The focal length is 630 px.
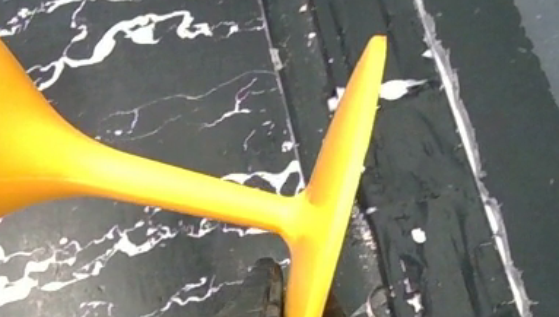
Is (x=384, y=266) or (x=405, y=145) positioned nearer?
(x=384, y=266)

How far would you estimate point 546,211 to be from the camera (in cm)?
32.8

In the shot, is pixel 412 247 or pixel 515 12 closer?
pixel 412 247

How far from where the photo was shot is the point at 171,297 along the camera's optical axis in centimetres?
34.7

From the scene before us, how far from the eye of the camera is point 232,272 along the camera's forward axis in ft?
1.138

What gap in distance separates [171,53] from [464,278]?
0.227 metres

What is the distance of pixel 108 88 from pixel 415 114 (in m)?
0.192

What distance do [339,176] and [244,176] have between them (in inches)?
10.49

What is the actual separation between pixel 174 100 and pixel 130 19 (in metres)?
0.071

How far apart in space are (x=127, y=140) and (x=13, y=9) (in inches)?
5.51

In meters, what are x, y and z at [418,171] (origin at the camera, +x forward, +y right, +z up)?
(0.354, 0.078, -0.008)

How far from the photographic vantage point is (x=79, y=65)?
1.371 feet

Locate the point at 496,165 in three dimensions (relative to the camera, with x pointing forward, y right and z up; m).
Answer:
(0.342, 0.119, -0.004)

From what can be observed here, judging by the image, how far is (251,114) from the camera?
382 mm

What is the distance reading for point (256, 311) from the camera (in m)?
0.109

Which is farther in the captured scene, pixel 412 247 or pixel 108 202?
pixel 108 202

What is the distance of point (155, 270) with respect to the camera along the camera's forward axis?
1.164 ft

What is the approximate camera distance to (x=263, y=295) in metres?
0.119

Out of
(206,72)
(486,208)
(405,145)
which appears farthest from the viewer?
(206,72)

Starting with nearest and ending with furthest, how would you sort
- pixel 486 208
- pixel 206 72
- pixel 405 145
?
1. pixel 486 208
2. pixel 405 145
3. pixel 206 72

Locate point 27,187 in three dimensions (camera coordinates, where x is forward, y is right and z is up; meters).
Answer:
(0.120, -0.048, -0.006)

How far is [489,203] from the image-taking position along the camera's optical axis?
337mm

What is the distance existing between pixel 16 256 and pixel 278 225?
30.0 centimetres
